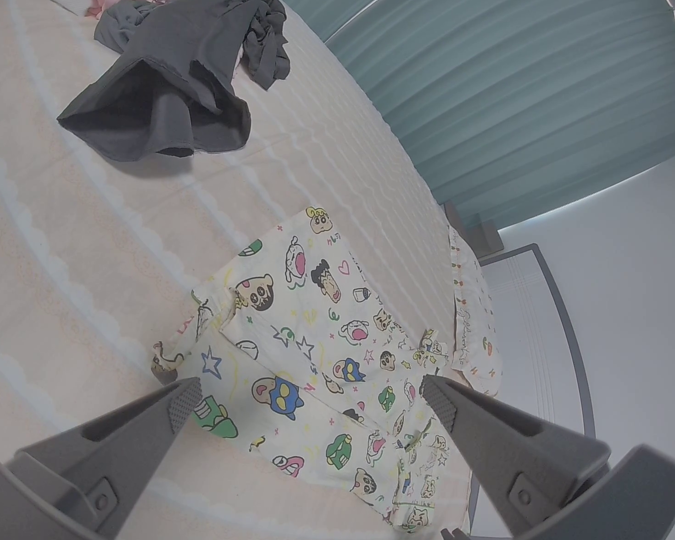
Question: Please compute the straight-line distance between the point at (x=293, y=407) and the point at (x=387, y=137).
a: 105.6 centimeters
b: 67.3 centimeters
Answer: a

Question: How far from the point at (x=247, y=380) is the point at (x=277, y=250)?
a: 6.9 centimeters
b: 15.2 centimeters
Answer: b

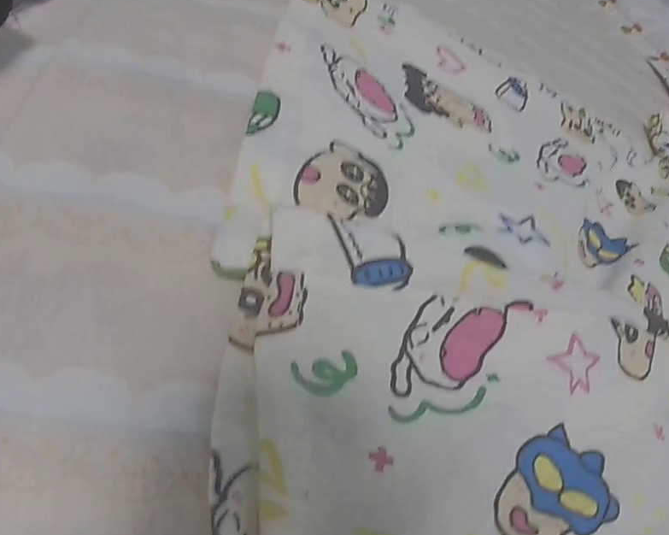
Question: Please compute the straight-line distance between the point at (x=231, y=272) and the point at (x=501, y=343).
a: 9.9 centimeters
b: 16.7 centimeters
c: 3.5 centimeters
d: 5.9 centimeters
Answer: a

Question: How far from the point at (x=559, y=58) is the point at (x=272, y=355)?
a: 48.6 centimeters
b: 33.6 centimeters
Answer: a

